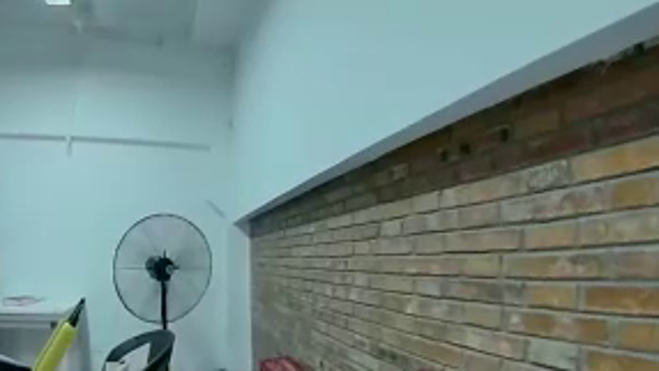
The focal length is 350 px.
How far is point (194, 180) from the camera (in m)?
2.85
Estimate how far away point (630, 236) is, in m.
0.45
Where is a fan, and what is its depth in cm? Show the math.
Position in the image: (164, 263)
Edge pixels: (131, 313), (190, 225)
Size in pixels = sqrt((190 - 131)^2 + (313 - 225)^2) = 106 px
Physical size ≈ 73.1 cm
Distance from the camera = focal length * physical size / size in pixels = 350 * 73.1 / 106 = 241.4 cm
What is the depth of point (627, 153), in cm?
45.7
